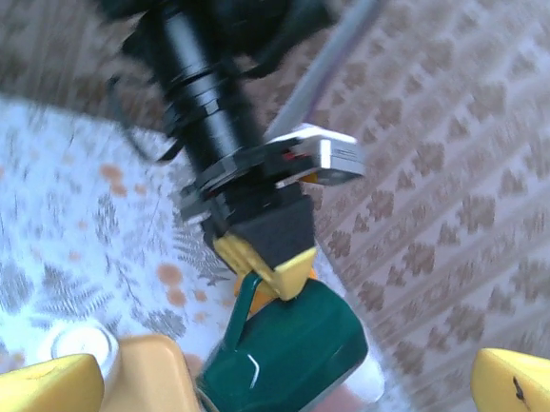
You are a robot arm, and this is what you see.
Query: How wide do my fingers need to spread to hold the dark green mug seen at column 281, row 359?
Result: It measures about 11.6 cm.
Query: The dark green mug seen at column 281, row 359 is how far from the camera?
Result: 23.9 cm.
